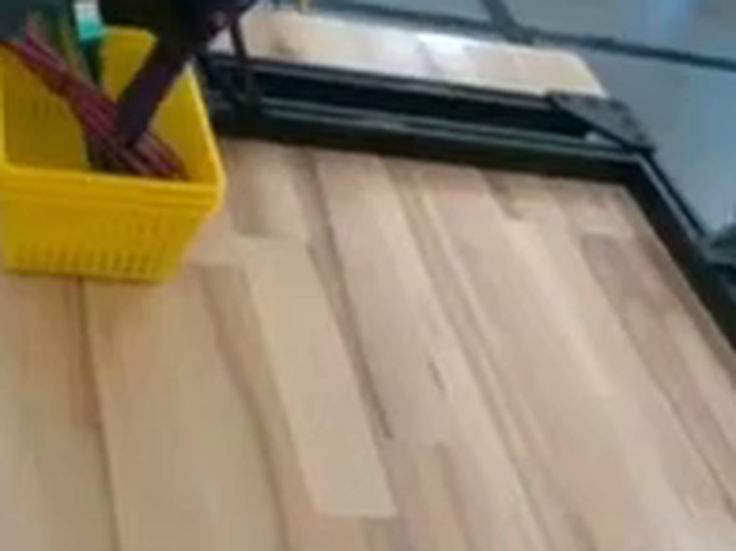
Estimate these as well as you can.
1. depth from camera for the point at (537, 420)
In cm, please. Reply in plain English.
Measured from the camera, the point at (537, 420) is 66.4 cm away.
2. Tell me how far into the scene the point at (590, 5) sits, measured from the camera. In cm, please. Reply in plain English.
In this image, the depth of the point at (590, 5) is roughly 361.0 cm.
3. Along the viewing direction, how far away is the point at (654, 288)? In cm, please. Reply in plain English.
The distance between the lens and the point at (654, 288) is 80.8 cm.
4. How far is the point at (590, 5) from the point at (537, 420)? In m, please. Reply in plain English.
From the point at (590, 5) to the point at (537, 420) it is 3.086 m.
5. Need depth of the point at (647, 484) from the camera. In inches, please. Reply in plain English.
The estimated depth of the point at (647, 484) from the camera is 25.7 in.
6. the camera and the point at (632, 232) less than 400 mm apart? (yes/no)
No
